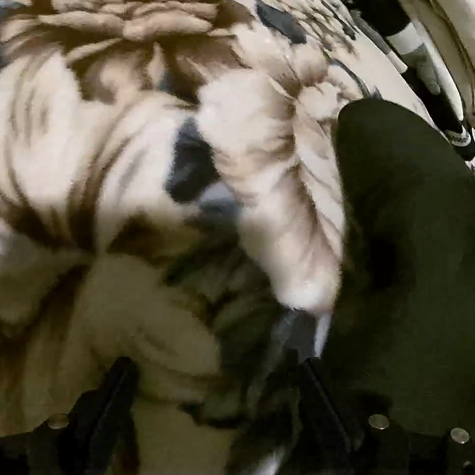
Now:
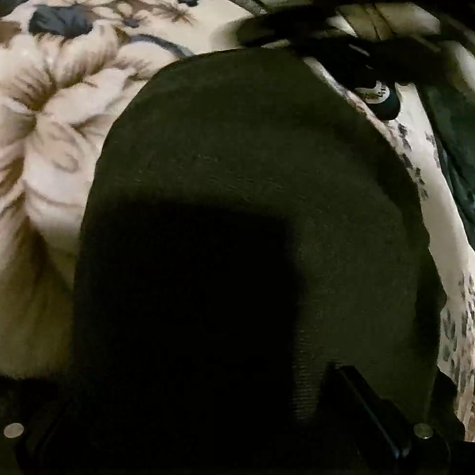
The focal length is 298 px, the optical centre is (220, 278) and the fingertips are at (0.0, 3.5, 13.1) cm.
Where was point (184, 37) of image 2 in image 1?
[358, 70]
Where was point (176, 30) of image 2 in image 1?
[352, 62]
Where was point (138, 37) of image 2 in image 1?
[335, 61]
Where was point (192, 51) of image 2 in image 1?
[366, 85]
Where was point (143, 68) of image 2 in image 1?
[344, 90]
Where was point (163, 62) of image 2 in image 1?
[354, 89]
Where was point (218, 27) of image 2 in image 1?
[374, 67]
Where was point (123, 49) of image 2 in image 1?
[330, 69]
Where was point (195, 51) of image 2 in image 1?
[368, 87]
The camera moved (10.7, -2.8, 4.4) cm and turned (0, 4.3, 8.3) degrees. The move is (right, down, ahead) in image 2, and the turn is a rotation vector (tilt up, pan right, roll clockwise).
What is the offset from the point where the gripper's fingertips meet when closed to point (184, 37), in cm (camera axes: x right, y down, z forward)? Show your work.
Same point in image 1: (358, 70)
Lens distortion: too large to triangulate
Depth by eye ~ 16.2 cm
Right of the camera ~ -2.6 cm
Down from the camera ~ -17.4 cm
Offset = (right, down, depth) - fingertips = (-2.6, -17.4, 16.2) - (0.0, 3.5, 13.1) = (-2.6, -20.9, 3.1) cm
Between the fingers? no
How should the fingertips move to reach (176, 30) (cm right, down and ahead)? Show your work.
Same point in image 1: (352, 62)
Lens distortion: too large to triangulate
Depth by eye ~ 16.0 cm
Right of the camera ~ -3.2 cm
Down from the camera ~ -18.1 cm
Offset = (right, down, depth) - fingertips = (-3.2, -18.1, 16.0) - (0.0, 3.5, 13.1) = (-3.2, -21.6, 2.9) cm
Between the fingers? no
